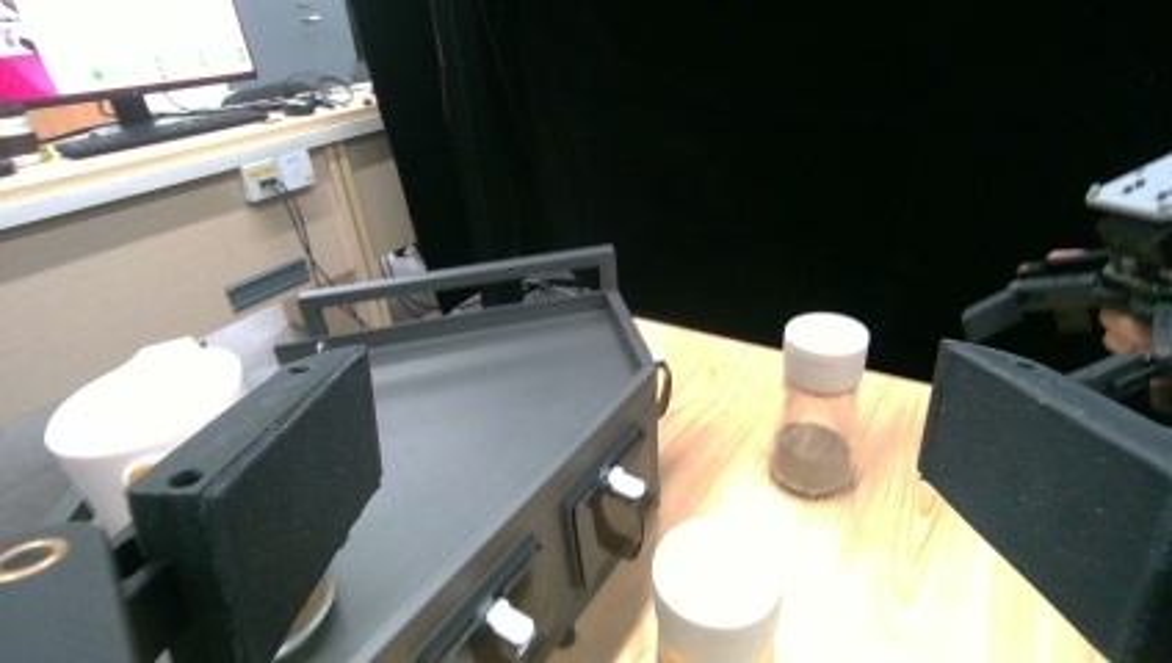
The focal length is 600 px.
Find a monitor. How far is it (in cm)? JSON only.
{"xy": [111, 48], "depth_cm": 140.4}
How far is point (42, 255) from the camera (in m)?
1.14
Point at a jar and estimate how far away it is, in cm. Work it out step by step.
Location: (827, 338)
Endpoints: (786, 401), (855, 408)
Apparent span = √((855 − 786)² + (408 − 401)²) = 69 px
Real span ≈ 4.5 cm
Depth = focal length × real span ÷ apparent span = 600 × 4.5 ÷ 69 = 39.1 cm
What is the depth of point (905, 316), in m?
1.12
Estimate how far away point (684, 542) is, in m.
0.26
